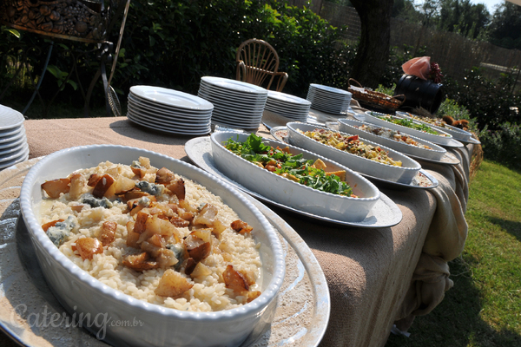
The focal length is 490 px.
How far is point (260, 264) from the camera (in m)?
0.746
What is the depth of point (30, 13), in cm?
142.7
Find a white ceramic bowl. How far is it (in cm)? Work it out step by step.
Position in the image: (295, 189)
Endpoints: (212, 154), (370, 208)
Apparent span = √((370 − 212)² + (208 − 154)²) = 167 px
True span ≈ 33.6 cm
Distance = focal length × true span ÷ apparent span = 490 × 33.6 ÷ 167 = 98.6 cm
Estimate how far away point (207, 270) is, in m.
0.695
